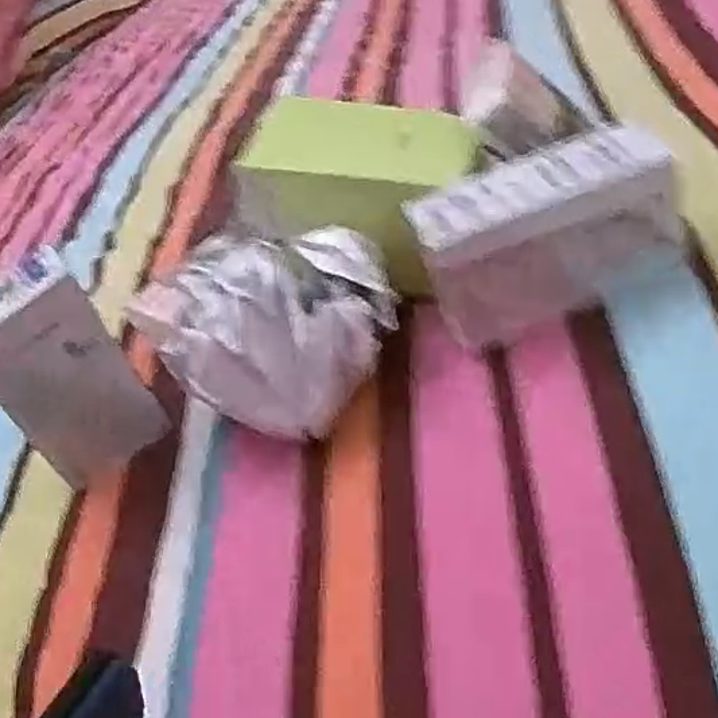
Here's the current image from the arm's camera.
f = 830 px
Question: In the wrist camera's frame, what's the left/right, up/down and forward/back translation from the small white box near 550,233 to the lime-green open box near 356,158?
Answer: 0.064 metres to the left / 0.033 metres up / 0.024 metres forward

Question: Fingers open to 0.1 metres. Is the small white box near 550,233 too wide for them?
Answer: nope

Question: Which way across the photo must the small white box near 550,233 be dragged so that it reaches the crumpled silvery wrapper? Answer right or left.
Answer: left

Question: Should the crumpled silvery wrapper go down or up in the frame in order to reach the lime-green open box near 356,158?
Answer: up

